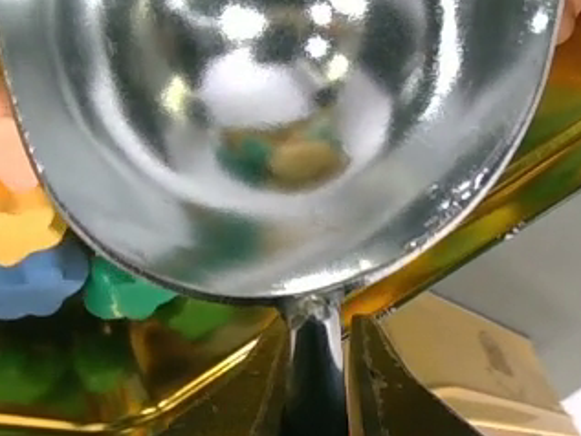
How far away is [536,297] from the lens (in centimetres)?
32.4

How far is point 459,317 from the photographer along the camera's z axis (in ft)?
0.950

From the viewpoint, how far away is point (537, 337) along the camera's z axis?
1.230ft

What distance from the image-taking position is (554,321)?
362 millimetres

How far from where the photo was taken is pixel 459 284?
282mm

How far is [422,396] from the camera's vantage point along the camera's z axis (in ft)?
0.315
